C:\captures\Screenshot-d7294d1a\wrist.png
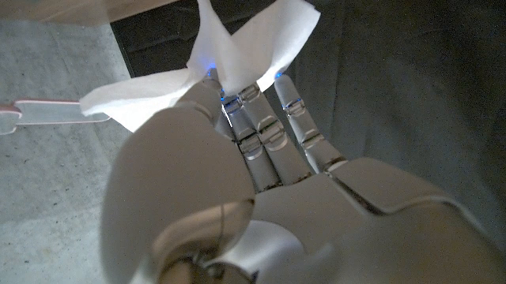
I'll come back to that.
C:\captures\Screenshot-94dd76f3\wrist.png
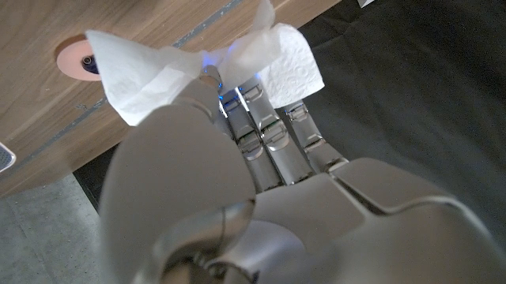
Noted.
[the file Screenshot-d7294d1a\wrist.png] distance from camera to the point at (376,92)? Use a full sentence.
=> The distance from the camera to the point at (376,92) is 16.1 in.
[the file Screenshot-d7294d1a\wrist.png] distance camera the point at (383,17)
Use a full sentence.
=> The camera is separated from the point at (383,17) by 14.2 in.
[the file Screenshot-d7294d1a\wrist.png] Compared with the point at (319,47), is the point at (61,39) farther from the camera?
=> yes
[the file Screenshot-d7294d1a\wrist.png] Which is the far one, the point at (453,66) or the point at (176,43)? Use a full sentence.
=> Comparing how far the point at (453,66) and the point at (176,43) are from the camera, the farther is the point at (176,43).
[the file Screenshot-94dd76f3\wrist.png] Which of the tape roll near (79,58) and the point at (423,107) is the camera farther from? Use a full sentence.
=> Between the tape roll near (79,58) and the point at (423,107), the greater distance from the camera belongs to the point at (423,107).
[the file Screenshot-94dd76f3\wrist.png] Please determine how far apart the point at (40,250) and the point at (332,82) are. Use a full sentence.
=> A straight line from the point at (40,250) to the point at (332,82) would be 46.3 in long.
